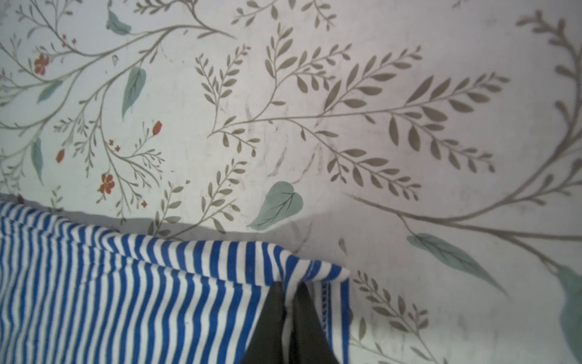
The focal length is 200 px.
I need the actual distance from the point at (339,203) to the point at (530,323), not the on-screen one. Somewhere around 8.7 cm.
Which is closest to the camera between the point at (449,56) and the point at (153,166)? The point at (449,56), I think.
Tell me the distance from the camera to the point at (215,134). Estimated at 11.8 cm.
